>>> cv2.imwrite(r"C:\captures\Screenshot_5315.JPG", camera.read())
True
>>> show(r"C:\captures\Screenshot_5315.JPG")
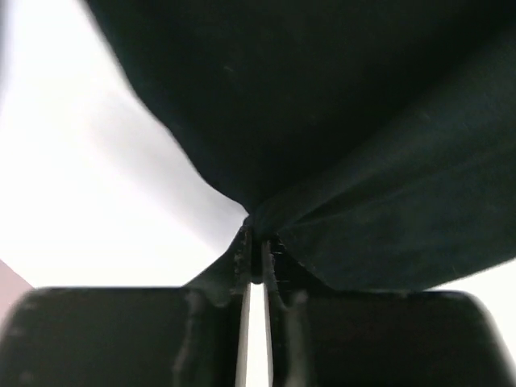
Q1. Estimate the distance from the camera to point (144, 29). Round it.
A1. 14 centimetres

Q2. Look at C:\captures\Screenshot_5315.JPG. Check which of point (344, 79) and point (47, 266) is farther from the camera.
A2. point (47, 266)

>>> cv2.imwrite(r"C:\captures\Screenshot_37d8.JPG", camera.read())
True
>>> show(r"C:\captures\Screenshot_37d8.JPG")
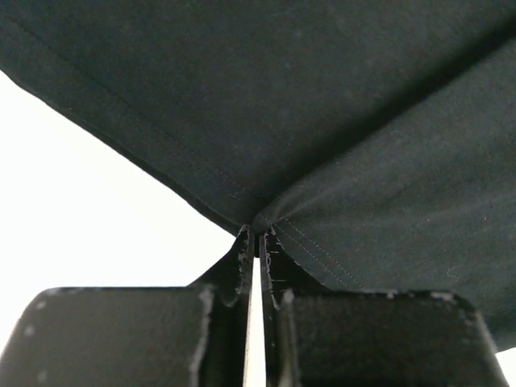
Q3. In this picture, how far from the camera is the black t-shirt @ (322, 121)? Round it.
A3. 12 centimetres

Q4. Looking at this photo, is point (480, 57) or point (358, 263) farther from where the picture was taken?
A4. point (358, 263)

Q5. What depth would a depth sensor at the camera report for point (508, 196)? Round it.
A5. 13 centimetres

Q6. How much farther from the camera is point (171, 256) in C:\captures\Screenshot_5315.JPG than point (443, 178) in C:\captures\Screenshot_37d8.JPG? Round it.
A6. 8 centimetres

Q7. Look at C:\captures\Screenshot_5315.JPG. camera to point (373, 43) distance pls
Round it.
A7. 12 centimetres

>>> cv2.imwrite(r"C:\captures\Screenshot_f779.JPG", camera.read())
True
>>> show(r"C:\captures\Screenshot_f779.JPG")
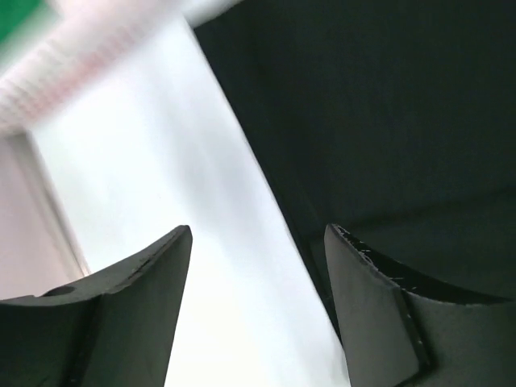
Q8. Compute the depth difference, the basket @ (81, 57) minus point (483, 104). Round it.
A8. 4 centimetres

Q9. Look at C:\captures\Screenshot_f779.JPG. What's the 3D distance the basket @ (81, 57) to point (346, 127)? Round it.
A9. 22 centimetres

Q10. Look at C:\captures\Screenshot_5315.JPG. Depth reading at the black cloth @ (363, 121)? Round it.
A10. 14 centimetres

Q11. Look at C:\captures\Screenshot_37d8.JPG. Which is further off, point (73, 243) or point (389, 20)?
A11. point (73, 243)

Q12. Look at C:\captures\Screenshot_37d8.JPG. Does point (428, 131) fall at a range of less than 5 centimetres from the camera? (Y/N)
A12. N

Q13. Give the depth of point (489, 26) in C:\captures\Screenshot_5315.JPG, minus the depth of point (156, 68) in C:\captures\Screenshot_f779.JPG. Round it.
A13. -16 centimetres

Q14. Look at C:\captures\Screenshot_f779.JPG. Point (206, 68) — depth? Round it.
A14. 26 centimetres

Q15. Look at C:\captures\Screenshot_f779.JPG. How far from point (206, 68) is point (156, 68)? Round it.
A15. 5 centimetres

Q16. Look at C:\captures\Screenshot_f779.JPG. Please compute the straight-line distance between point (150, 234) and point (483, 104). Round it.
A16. 29 centimetres

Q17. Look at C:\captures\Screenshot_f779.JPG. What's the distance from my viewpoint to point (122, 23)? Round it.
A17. 24 centimetres

